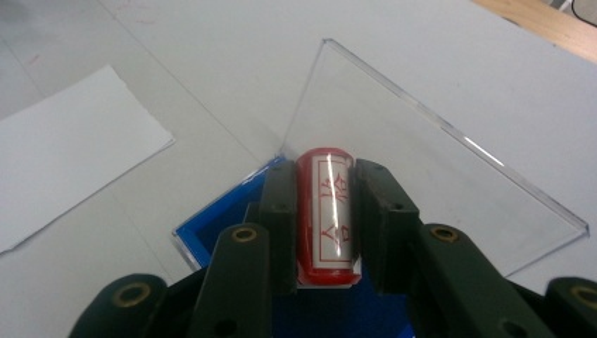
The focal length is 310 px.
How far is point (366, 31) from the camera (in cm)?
30.1
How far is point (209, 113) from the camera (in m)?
0.245
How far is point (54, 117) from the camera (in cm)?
23.9
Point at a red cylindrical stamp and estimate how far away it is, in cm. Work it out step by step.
Pixel: (328, 242)
Edge pixels: (321, 148), (330, 284)
Span in pixels = √((330 - 321)² + (284 - 148)²) = 136 px
Real span ≈ 4.2 cm
Depth = focal length · real span / span in pixels = 310 · 4.2 / 136 = 9.6 cm
